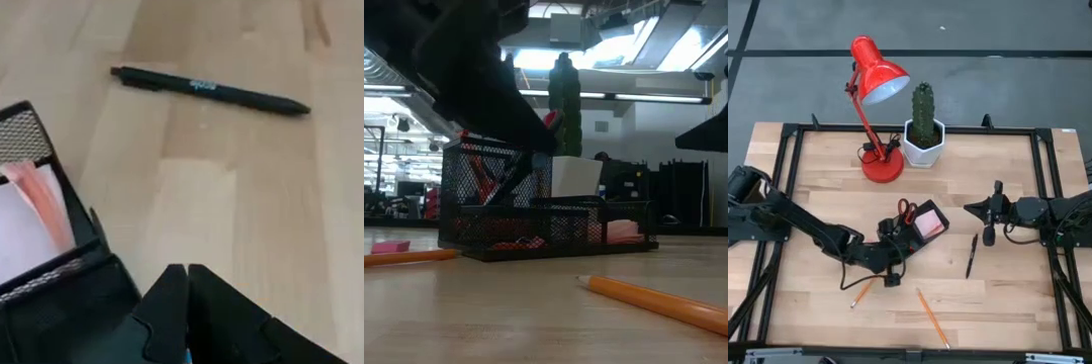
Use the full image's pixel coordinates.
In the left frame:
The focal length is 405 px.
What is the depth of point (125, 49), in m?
0.334
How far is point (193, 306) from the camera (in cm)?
8.6
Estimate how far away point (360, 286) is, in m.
0.195
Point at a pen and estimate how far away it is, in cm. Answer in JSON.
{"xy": [213, 90], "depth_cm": 28.2}
